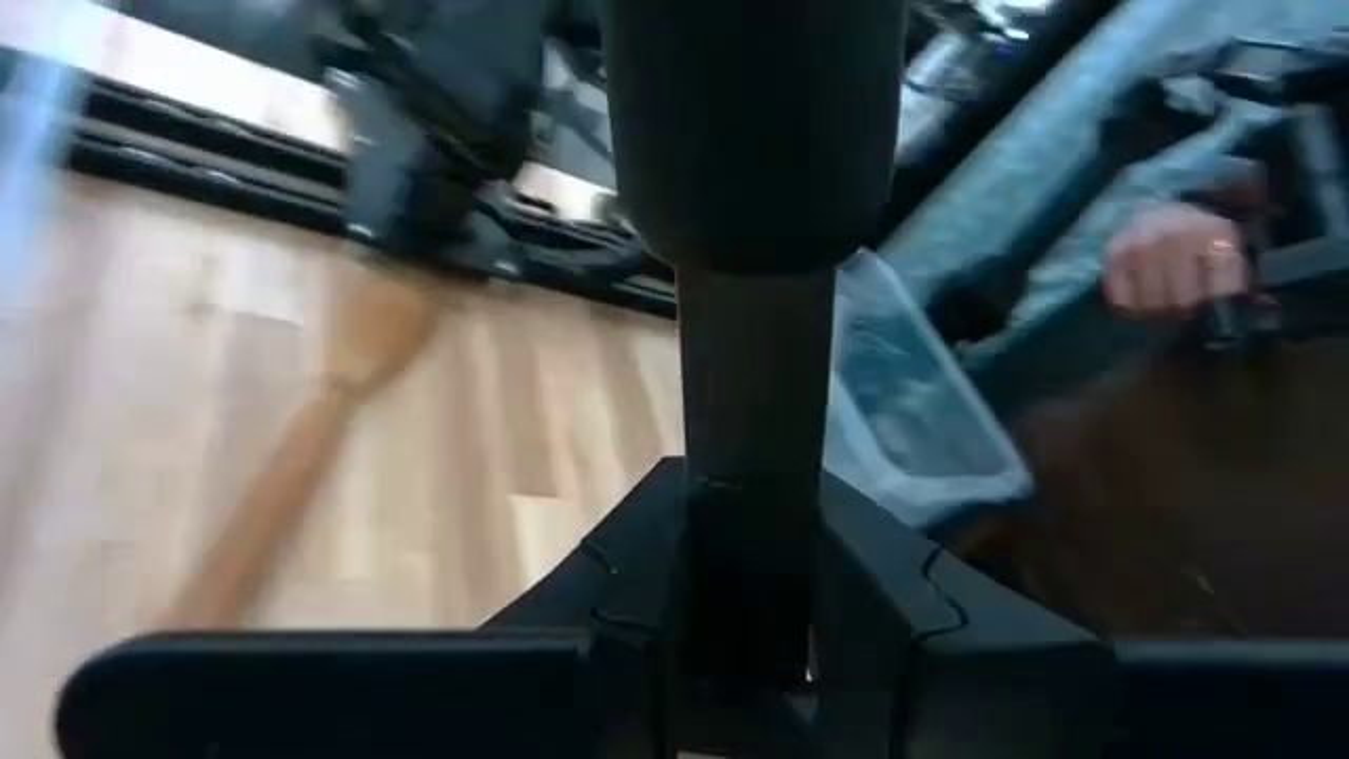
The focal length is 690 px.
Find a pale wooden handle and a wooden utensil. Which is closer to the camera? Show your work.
Pale wooden handle: pixel (218, 593), depth ≈ 30.6 cm
Wooden utensil: pixel (382, 298), depth ≈ 46.7 cm
Depths: 30.6 < 46.7
Closer to the camera: pale wooden handle
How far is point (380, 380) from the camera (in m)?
0.432
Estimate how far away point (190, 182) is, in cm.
43.3
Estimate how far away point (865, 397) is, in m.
0.652
